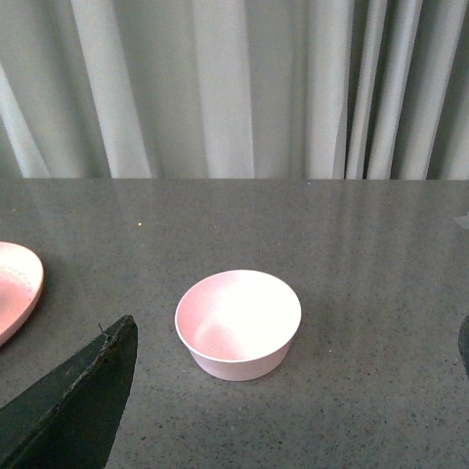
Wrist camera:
Robot, how far forward along the tool axis is the bowl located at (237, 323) from your fingertips? Tell me briefly. Answer: The bowl is 240mm ahead.
Looking at the image, how far left or right of the fingertips is the bowl? Tell me briefly. Answer: Probably 39mm left.
